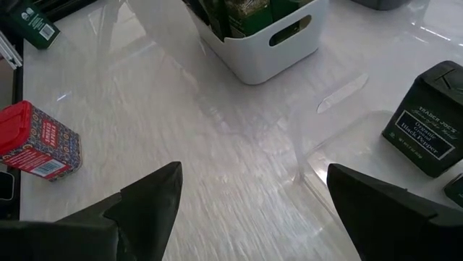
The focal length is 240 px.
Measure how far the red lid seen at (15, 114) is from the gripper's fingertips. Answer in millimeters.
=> approximately 298 mm
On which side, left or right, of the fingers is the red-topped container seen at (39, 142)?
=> left
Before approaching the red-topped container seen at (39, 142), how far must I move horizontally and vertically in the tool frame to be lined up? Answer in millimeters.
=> left by 227 mm, down by 47 mm
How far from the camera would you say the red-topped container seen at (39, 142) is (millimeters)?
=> approximately 258 mm
